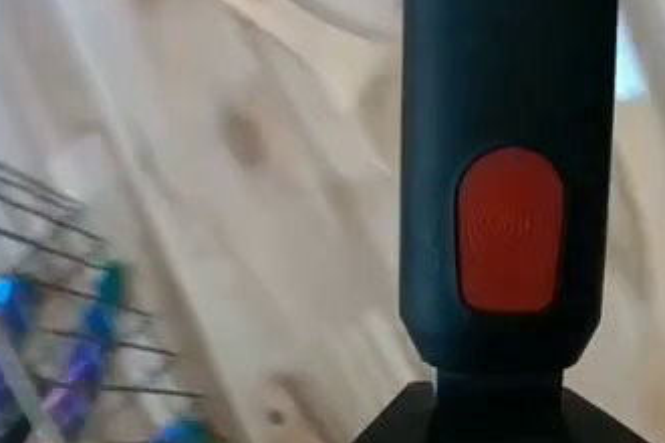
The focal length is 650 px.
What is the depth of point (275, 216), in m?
0.323
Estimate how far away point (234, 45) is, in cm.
33.8
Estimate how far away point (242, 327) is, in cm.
32.2
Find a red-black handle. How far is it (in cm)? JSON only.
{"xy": [510, 5], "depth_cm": 7.3}
